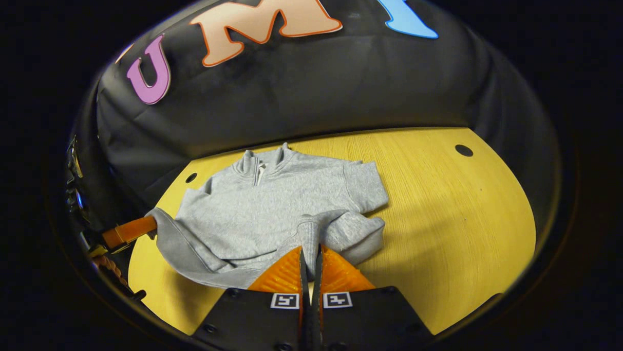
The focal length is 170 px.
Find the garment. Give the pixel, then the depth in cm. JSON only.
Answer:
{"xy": [270, 205], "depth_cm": 26.7}

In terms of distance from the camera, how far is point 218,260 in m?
0.192

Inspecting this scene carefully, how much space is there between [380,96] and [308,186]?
31.5 cm

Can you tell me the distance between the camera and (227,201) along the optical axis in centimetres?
29.8

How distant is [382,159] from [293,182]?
7.56 inches

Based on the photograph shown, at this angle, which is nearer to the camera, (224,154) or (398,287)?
(398,287)

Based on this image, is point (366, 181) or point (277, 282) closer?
point (277, 282)

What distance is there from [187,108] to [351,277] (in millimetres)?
585

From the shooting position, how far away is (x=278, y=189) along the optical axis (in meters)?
0.289

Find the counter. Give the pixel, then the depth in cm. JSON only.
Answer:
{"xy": [445, 215], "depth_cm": 18.9}

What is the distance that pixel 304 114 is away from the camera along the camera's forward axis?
1.308ft

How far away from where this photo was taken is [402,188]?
0.835ft

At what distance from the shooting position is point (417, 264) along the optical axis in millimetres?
151

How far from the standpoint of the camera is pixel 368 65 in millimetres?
297

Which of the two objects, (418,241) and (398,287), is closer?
(398,287)

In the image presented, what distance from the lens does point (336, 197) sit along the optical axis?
9.48 inches

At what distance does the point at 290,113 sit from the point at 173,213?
461mm

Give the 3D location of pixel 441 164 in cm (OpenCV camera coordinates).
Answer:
(27.6, -2.9, 27.0)

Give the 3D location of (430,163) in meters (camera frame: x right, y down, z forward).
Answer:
(0.250, -0.029, 0.280)
